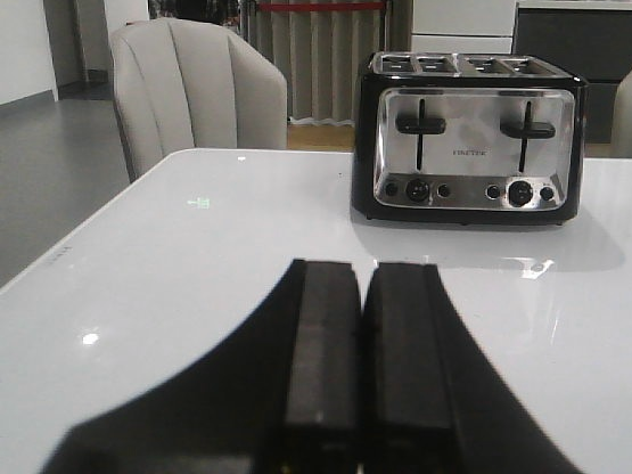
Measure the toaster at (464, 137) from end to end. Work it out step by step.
Physical size: about 25.1 cm
Endpoints: (356, 134), (583, 142)
Size in pixels = sqrt((583 - 356)^2 + (142 - 134)^2) = 227 px
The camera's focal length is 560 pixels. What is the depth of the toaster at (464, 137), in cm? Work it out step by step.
Distance from the camera = focal length * physical size / size in pixels = 560 * 25.1 / 227 = 61.9 cm
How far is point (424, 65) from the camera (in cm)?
72.5
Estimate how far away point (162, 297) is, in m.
0.501
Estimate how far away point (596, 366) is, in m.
0.421
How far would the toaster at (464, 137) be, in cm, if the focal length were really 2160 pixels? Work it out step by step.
Distance from the camera = focal length * physical size / size in pixels = 2160 * 25.1 / 227 = 238.8 cm
